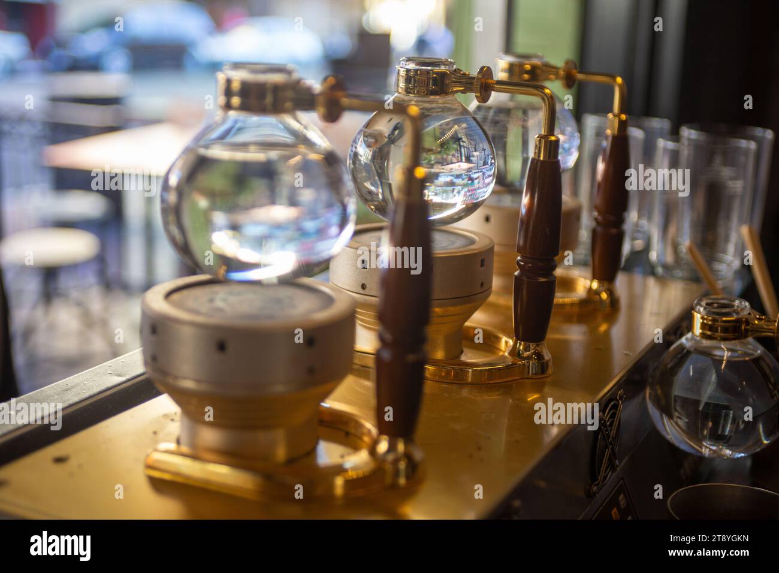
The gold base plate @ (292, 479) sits 73.9 cm from the camera.
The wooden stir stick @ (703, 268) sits 106.1 cm from the camera.
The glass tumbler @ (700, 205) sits 130.0 cm from the camera.
